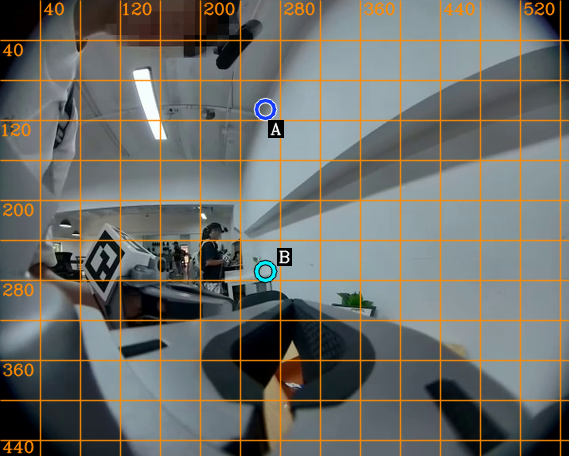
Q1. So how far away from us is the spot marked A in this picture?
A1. 1.58 m

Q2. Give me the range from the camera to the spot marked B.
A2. 2.10 m

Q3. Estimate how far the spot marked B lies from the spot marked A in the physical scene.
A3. 2.28 m

